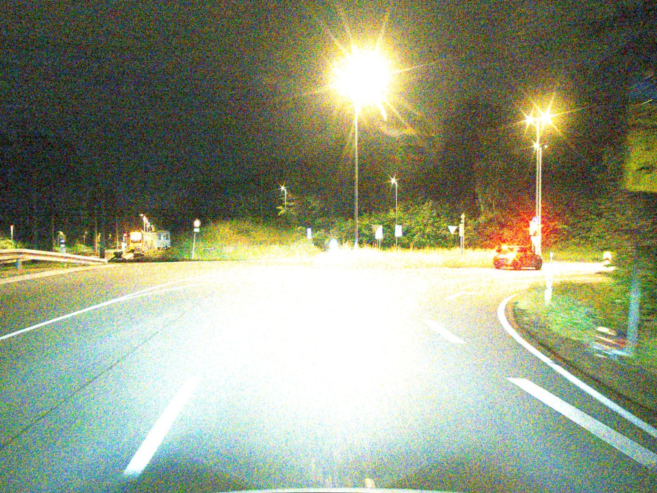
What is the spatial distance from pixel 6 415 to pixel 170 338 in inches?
175

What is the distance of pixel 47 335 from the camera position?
10.0 metres

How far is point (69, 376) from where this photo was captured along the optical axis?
23.7ft

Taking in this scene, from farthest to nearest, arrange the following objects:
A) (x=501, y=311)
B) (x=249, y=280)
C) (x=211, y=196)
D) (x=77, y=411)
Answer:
1. (x=211, y=196)
2. (x=249, y=280)
3. (x=501, y=311)
4. (x=77, y=411)

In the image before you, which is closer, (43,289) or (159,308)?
(159,308)

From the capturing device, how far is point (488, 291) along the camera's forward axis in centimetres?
2473

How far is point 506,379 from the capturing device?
7644mm

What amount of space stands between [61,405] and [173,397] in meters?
1.02

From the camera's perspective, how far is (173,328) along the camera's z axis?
11.3 meters

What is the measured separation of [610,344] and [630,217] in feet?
9.44

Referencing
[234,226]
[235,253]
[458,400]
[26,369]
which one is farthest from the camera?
[234,226]

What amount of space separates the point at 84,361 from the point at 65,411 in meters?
2.30

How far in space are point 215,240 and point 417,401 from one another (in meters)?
42.0

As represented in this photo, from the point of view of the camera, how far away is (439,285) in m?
26.7

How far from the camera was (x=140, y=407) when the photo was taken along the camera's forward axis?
20.0 feet

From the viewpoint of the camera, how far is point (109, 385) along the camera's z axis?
6830mm

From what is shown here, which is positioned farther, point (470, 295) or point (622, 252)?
point (470, 295)

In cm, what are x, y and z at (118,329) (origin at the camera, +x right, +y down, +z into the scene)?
(-346, 130, 1084)

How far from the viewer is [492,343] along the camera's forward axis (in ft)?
35.0

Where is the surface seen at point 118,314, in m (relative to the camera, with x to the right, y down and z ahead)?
(-4.10, 1.27, 12.84)

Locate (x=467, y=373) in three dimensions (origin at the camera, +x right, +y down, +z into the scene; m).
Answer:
(1.67, 1.45, 8.02)

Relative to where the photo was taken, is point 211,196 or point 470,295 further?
point 211,196

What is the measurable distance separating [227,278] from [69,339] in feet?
50.7
